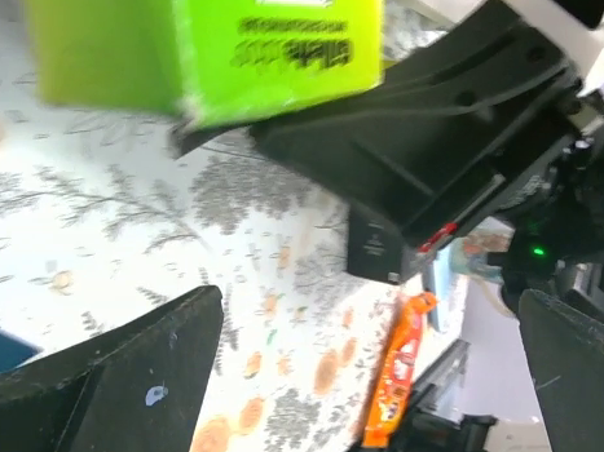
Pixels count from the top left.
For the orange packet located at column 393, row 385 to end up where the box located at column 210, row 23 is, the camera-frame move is 0.059m left, 0.213m up and 0.454m back.
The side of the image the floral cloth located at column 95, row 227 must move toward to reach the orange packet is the right.
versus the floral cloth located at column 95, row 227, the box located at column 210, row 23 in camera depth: closer
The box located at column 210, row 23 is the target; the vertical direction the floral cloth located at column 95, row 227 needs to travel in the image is up.
